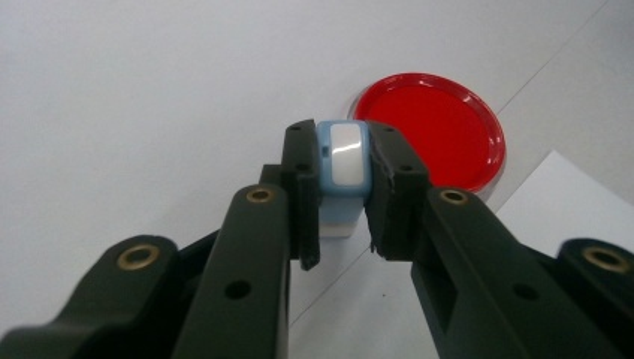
Question: the round red dish near (x=429, y=126) further from lens than the spot at pixel (x=459, y=308)
Answer: Yes

Question: Out of the spot at pixel (x=106, y=91) and the spot at pixel (x=392, y=340), which one is the farther away?
Answer: The spot at pixel (x=106, y=91)

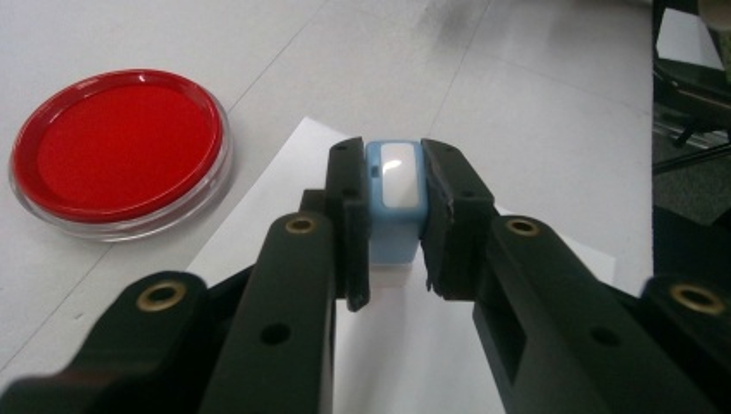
Question: the blue stamp near (x=393, y=185) further from lens than the spot at pixel (x=33, y=50)
Answer: No

Question: Out of the spot at pixel (x=138, y=228) and the spot at pixel (x=407, y=168), which one is the farther away?
Answer: The spot at pixel (x=138, y=228)

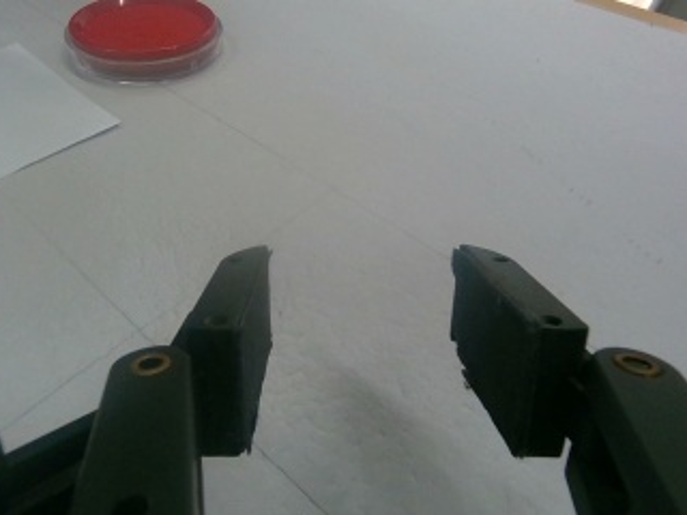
Question: the dish near (x=144, y=37) further from lens than the spot at pixel (x=569, y=436)
Answer: Yes

Question: Out of the spot at pixel (x=574, y=125) and the spot at pixel (x=99, y=267), which one is the farther away?
Answer: The spot at pixel (x=574, y=125)

